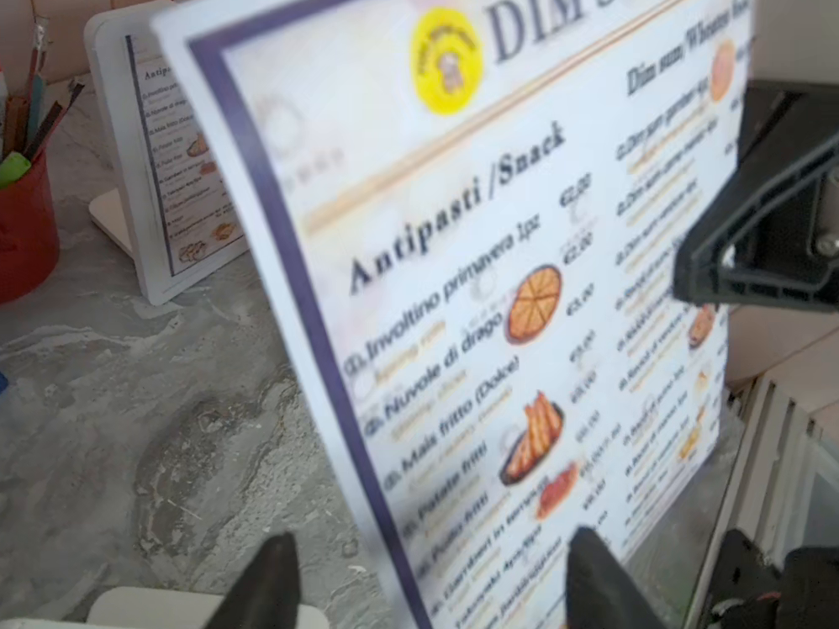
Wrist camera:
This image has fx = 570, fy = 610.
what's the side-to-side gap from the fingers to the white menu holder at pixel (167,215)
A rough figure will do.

Close to 19 centimeters to the left.

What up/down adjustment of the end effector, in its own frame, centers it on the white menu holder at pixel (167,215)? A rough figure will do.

Move 8 centimeters down.

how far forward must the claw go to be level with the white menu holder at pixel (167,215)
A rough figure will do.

Roughly 30 centimeters.

